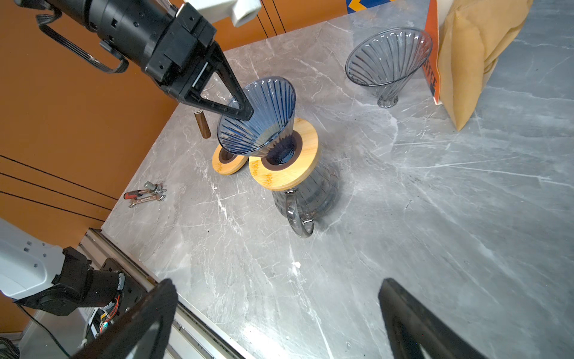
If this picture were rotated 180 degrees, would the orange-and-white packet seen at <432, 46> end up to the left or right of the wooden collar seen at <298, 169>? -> left
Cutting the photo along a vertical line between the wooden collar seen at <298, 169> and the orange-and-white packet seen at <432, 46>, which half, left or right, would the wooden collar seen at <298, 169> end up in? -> left
